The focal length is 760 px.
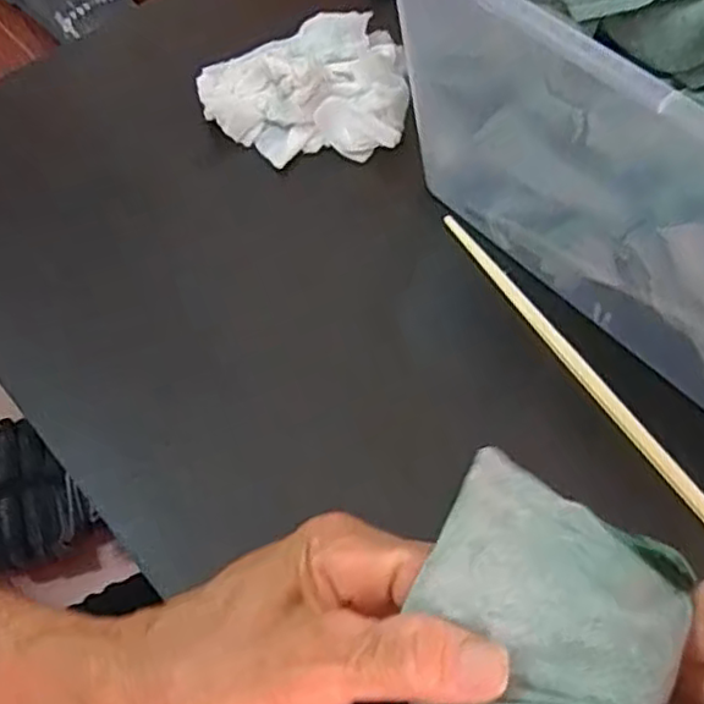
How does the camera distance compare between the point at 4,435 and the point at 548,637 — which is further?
the point at 4,435

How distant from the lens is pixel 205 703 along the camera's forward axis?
0.210 meters

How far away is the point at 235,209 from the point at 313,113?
76 millimetres

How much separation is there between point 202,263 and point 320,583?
0.966 ft

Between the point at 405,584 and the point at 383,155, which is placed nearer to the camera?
the point at 405,584

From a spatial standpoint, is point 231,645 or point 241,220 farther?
point 241,220

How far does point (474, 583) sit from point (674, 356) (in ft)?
0.546

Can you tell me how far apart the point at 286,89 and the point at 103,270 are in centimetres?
16.4

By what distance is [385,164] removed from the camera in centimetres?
41.5

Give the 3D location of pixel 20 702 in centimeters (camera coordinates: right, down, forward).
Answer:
(-11.0, 11.6, 25.1)

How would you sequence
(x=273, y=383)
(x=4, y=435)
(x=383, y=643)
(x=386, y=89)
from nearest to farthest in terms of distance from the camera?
(x=383, y=643) < (x=386, y=89) < (x=273, y=383) < (x=4, y=435)

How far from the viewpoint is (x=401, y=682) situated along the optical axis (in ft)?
0.677

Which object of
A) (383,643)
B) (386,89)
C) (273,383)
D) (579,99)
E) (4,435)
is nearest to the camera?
(383,643)

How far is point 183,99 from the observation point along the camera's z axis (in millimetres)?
429

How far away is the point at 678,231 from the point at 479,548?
13.5cm

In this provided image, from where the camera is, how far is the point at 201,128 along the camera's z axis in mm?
427

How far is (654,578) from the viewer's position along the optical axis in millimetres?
221

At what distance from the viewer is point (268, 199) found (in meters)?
0.443

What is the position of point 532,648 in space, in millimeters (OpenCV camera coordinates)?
(51, 84, 213)

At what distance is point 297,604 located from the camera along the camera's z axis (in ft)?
0.740

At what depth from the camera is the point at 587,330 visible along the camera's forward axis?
0.349 meters

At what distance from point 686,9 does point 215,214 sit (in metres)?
0.263

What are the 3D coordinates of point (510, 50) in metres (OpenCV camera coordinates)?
(0.056, -0.107, 0.273)
